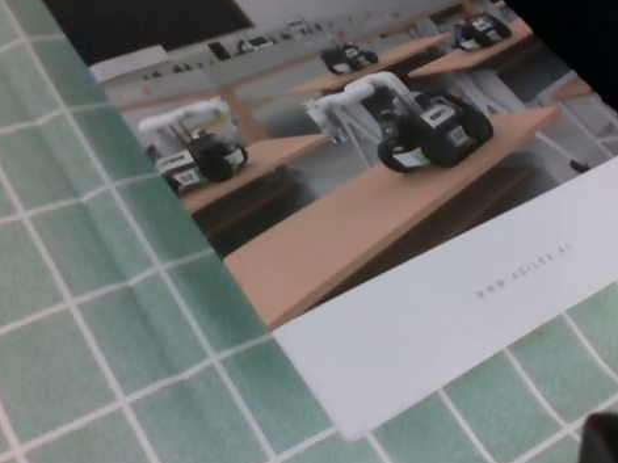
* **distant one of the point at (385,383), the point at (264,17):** The point at (264,17)
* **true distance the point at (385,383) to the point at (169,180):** 5 inches
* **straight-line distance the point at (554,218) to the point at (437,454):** 4 inches
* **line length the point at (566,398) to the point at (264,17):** 9 inches
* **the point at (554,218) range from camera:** 13 inches
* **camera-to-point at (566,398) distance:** 13 inches
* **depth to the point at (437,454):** 13 inches
